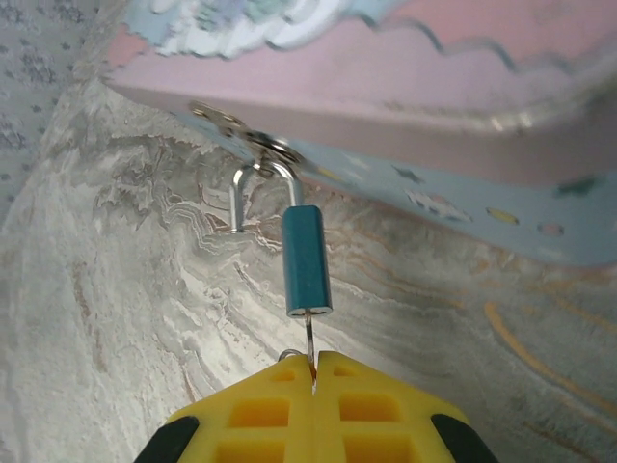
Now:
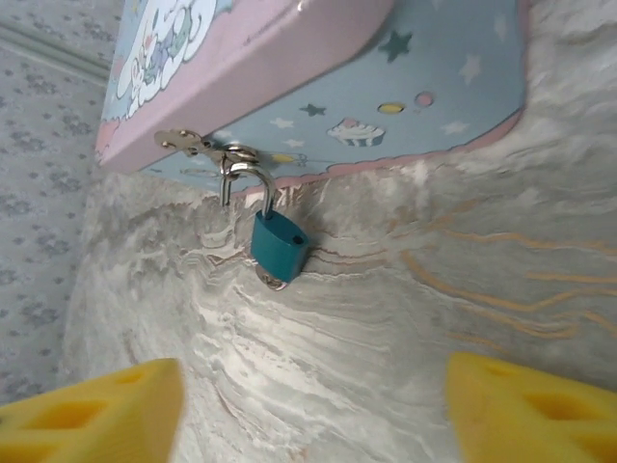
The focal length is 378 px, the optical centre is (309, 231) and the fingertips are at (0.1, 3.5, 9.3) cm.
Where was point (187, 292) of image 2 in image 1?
[170, 247]
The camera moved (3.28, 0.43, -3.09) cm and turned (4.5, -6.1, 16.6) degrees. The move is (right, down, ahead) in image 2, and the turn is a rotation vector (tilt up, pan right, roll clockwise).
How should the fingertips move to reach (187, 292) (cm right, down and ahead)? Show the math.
In image 1: (170, 247)
Lens distortion: small
Corrected for the turn = (170, 247) rotated by (-4.5, 6.1, -16.6) degrees = (227, 308)
Parallax in x = 227 - 187 = 40 px
Pixels from centre = 227 - 309 = -82 px
Depth = (focal length * move right - pixels from centre * move ahead) / parallax = (378 * 3.28 - (-82) * (-3.09)) / 40 = (1239.84 - 253.38) / 40 = 986.46 / 40 = 24.7 cm
Right of the camera = (x - centre x) * depth / focal length = (187 - 309) * 24.7 / 378 = -8.0 cm
Down from the camera = (y - centre y) * depth / focal length = (292 - 231) * 24.7 / 378 = 4.0 cm
From the fingertips = (right, down, depth) - fingertips = (-8.0, 4.0, 24.7) - (0.1, 3.5, 9.3) = (-8.1, 0.5, 15.4) cm
Between the fingers? no
